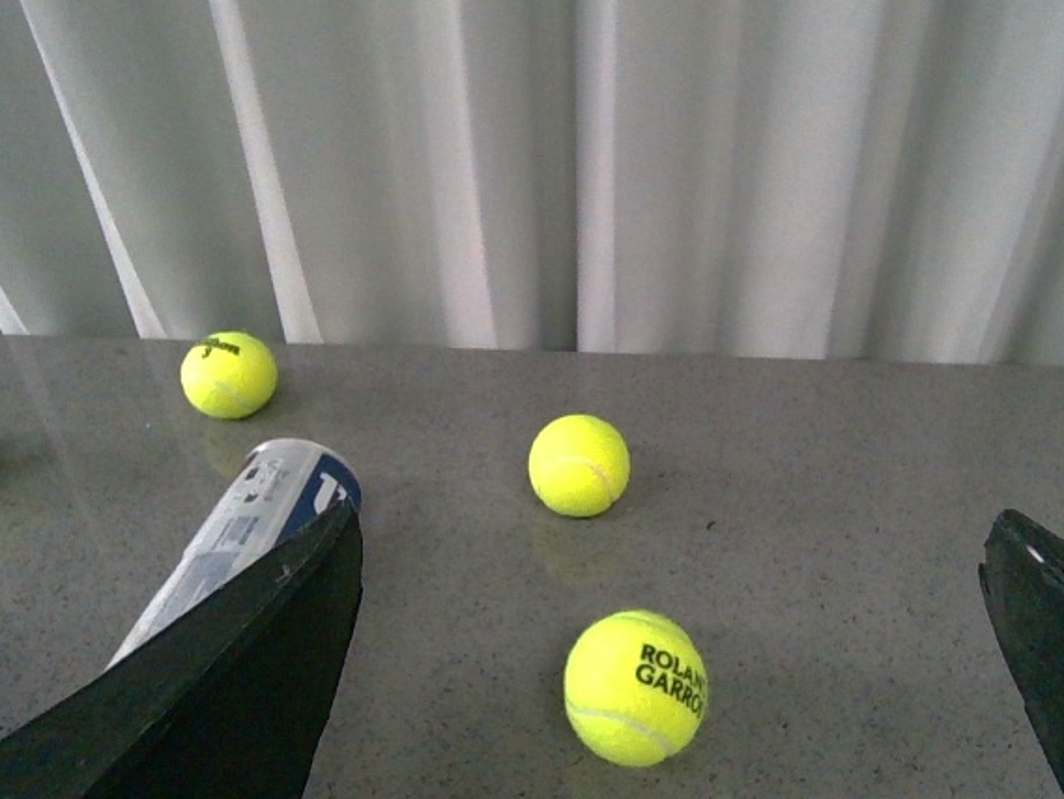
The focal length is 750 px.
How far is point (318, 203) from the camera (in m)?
0.637
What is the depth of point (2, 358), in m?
0.686
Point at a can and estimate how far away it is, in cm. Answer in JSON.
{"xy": [288, 479], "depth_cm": 42.6}
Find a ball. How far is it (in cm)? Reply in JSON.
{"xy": [638, 687], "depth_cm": 32.7}
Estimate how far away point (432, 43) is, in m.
0.557
